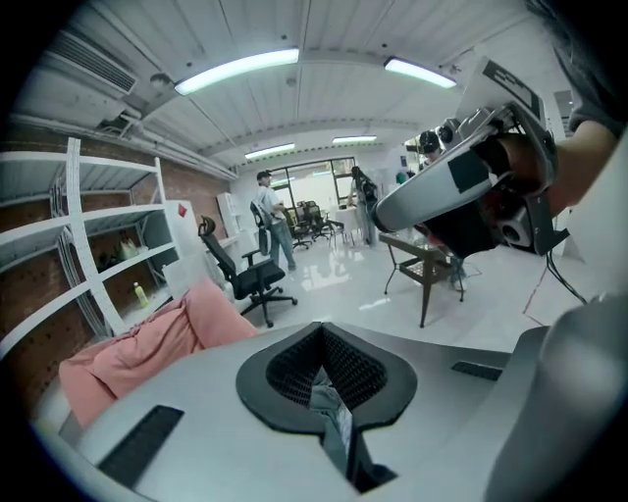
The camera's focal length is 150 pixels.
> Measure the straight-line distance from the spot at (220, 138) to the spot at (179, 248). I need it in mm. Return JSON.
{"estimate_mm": 2586}
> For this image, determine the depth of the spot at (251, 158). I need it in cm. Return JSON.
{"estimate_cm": 395.6}
